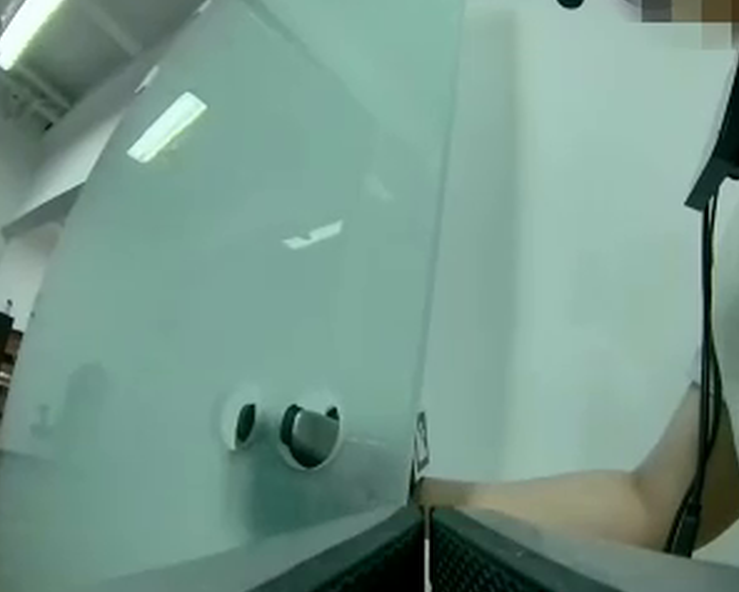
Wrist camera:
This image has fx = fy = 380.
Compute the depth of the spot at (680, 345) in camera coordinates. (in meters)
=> 0.448
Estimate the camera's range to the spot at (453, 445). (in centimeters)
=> 55.9
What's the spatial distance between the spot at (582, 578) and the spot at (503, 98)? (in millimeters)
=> 939
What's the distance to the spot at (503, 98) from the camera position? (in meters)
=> 0.793
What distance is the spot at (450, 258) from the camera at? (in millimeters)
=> 683
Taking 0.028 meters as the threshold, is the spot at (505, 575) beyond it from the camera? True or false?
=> True.
